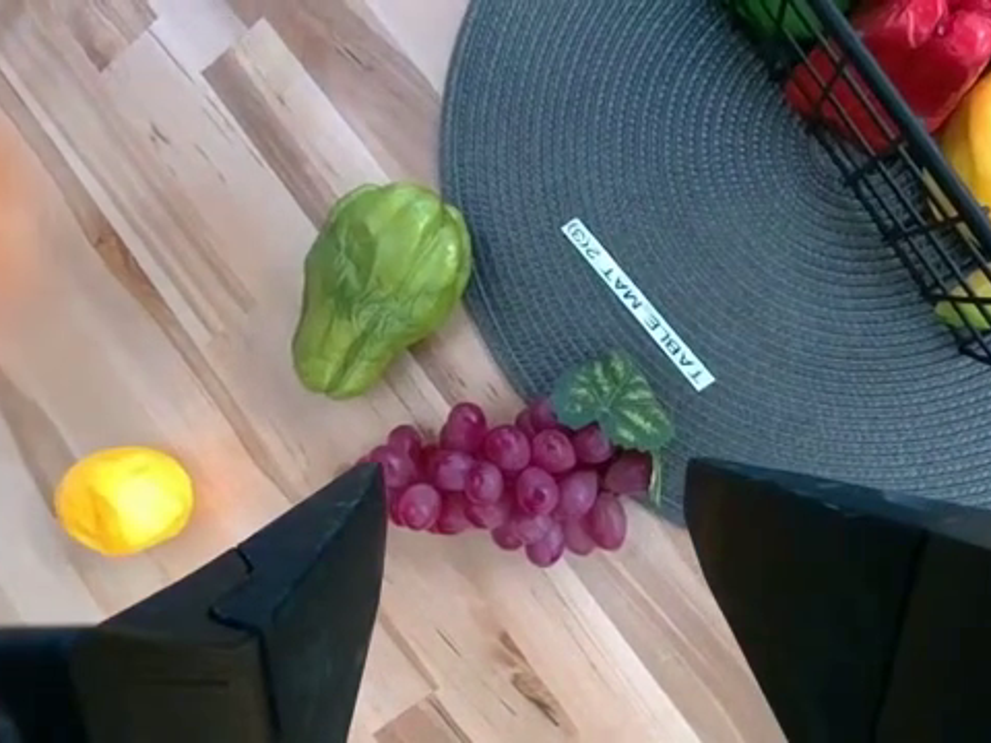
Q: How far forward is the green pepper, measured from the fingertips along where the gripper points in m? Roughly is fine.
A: The fingertips would draw level with the green pepper after a forward move of 0.17 metres.
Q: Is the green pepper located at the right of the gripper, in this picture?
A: no
